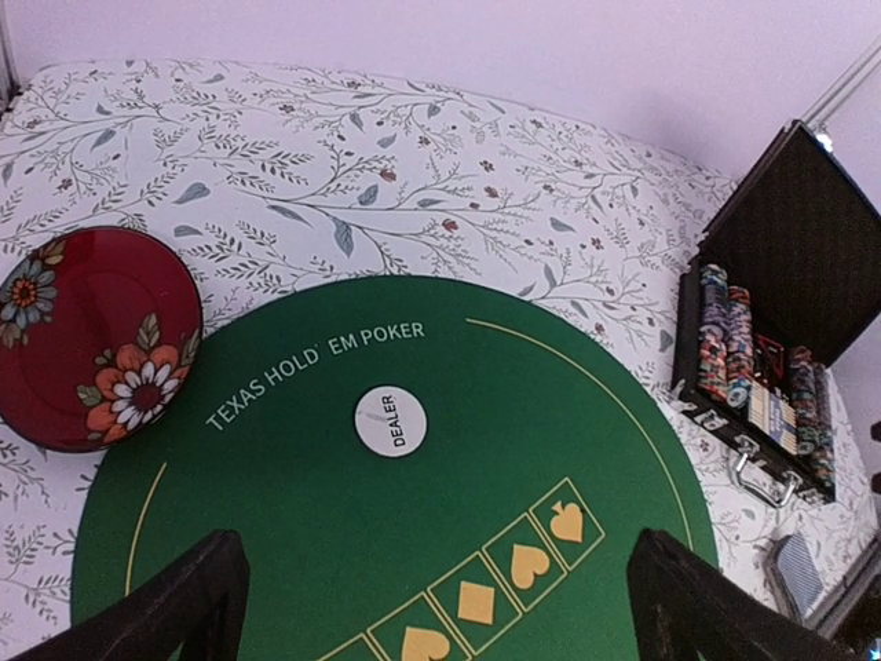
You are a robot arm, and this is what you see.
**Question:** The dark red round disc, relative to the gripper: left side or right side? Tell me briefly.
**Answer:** Left, that's it.

